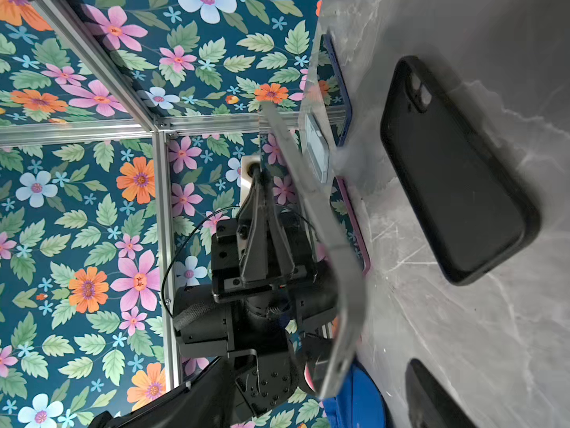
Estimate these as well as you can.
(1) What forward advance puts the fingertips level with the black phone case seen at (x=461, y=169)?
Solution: Only counting the approach direction, the black phone case seen at (x=461, y=169) is forward of the fingertip plane by 10cm.
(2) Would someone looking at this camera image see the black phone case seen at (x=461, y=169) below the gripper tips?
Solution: No.
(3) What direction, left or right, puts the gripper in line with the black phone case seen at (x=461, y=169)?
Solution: With the gripper as reference, the black phone case seen at (x=461, y=169) sits to the right.
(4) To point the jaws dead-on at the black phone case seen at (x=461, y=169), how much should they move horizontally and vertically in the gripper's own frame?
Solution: To line the gripper up with the black phone case seen at (x=461, y=169) in its own frame, it should move 9cm to the right and 4cm up.
